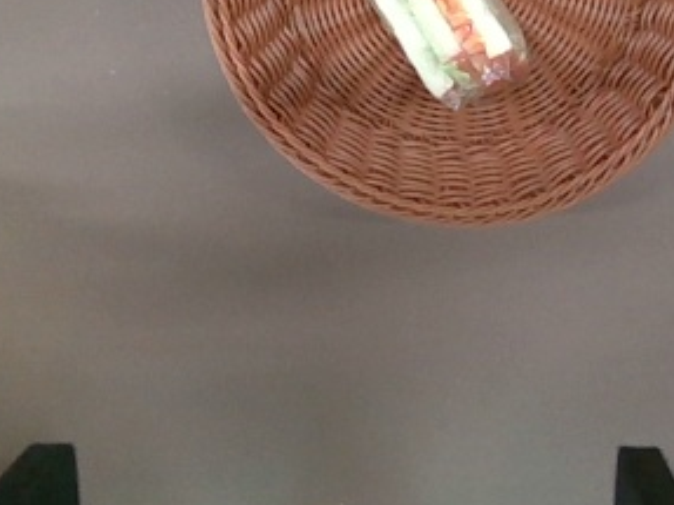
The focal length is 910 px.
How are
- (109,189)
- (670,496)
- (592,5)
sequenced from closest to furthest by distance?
1. (670,496)
2. (592,5)
3. (109,189)

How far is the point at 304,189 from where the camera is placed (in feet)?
1.98

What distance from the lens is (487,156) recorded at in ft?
1.83

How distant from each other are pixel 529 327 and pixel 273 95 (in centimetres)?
23.9

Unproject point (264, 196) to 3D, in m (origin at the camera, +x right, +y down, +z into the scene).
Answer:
(-0.047, -0.038, 0.608)

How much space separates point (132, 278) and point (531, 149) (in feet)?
0.94

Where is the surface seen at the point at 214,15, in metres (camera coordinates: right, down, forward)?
(-0.068, -0.133, 0.508)

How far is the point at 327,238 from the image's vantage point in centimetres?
61.5

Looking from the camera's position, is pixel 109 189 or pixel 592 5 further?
pixel 109 189

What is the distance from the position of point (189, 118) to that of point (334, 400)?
225 millimetres

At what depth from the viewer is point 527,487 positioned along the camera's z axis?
675 mm

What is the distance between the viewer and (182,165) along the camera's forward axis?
60.6 cm

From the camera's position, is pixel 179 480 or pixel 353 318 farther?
pixel 179 480

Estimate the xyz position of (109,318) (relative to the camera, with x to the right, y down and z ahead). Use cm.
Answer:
(-15.7, 4.4, 65.9)

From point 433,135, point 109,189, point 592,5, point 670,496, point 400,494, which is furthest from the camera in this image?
point 400,494

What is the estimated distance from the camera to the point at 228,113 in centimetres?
58.8

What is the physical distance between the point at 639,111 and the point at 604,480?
0.29 metres

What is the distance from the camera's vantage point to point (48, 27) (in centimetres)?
58.0

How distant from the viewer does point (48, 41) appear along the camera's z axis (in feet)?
1.91

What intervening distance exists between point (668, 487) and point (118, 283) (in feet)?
1.81

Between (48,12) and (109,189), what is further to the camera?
(109,189)

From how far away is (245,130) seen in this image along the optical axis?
591 mm

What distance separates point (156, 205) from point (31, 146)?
89 mm
